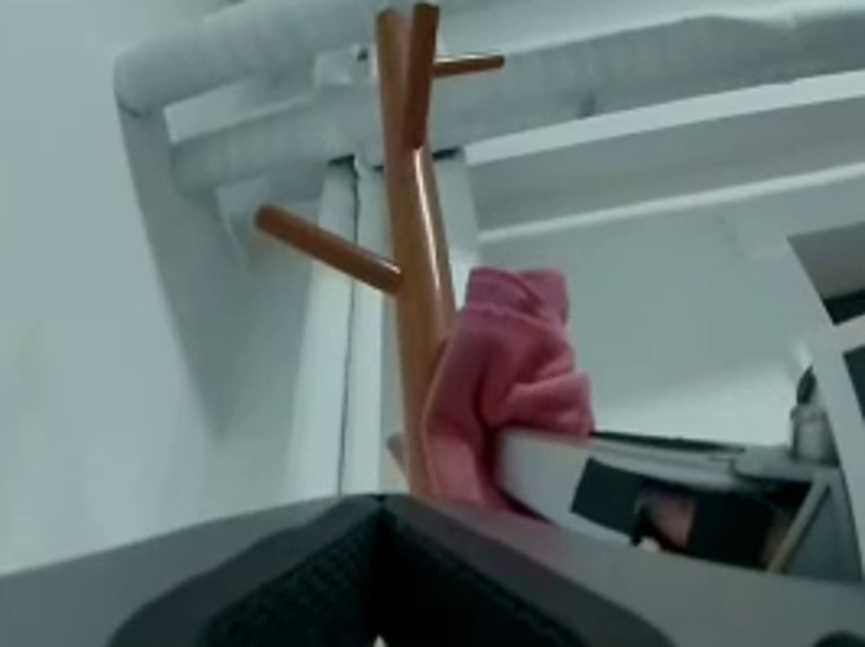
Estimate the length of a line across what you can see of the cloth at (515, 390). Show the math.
Actual size ≈ 6.3 cm
Endpoints: (430, 390), (590, 390)
Apparent size = 590 − 430 = 160 px
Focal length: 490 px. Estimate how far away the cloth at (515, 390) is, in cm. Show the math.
Depth = focal length × actual size ÷ apparent size = 490 × 6.3 ÷ 160 = 19.3 cm
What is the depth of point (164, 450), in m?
0.702
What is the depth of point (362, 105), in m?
0.763
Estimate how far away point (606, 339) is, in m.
0.757
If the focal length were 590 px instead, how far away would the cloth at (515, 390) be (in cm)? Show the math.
Depth = focal length × actual size ÷ apparent size = 590 × 6.3 ÷ 160 = 23.2 cm
